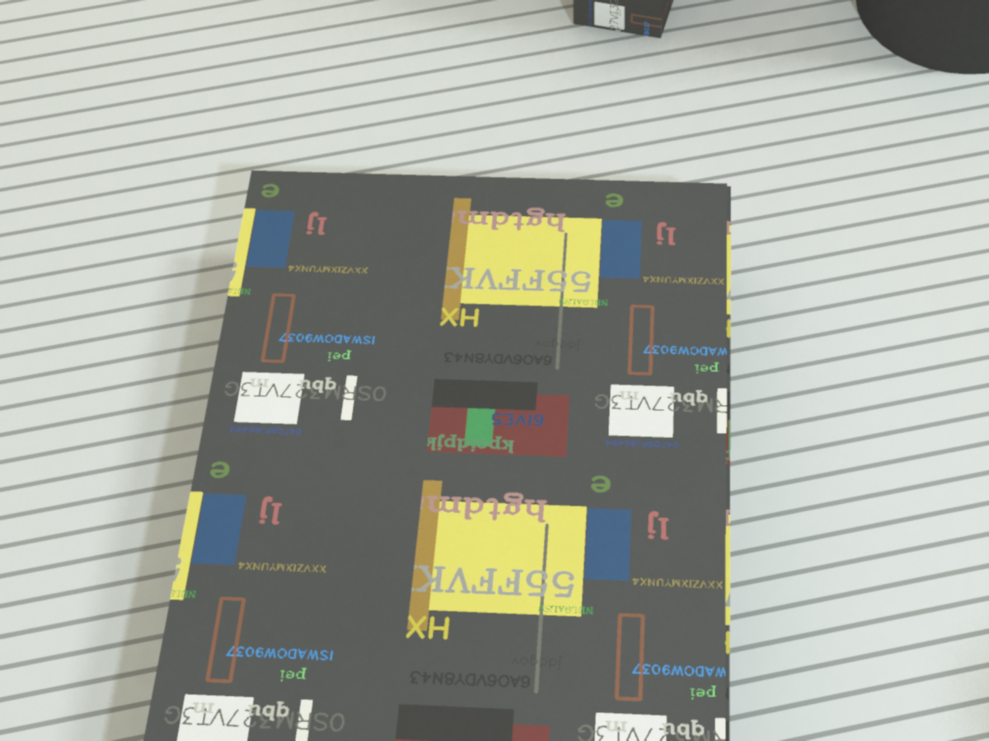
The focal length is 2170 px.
closest to cam between the spot at pixel (527, 201) and the spot at pixel (549, 601)?
the spot at pixel (549, 601)
closest to cam between the spot at pixel (269, 455) and the spot at pixel (125, 48)?
the spot at pixel (269, 455)
Length of the straight line joining the spot at pixel (566, 438) and the spot at pixel (527, 201)?
7.4 cm
Report the depth value at the spot at pixel (330, 403).
50.2 cm
What's the camera depth reading for the spot at pixel (373, 322)?
51.7 cm
i need the depth for the spot at pixel (566, 438)
49.4 cm
